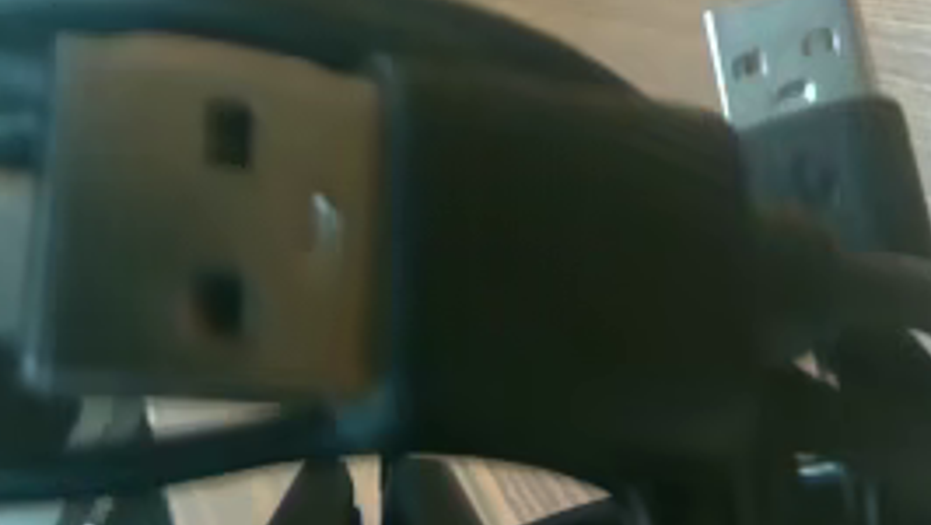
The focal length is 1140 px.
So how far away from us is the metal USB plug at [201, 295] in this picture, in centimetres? 6.7 centimetres
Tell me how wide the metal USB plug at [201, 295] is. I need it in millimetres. 20 millimetres
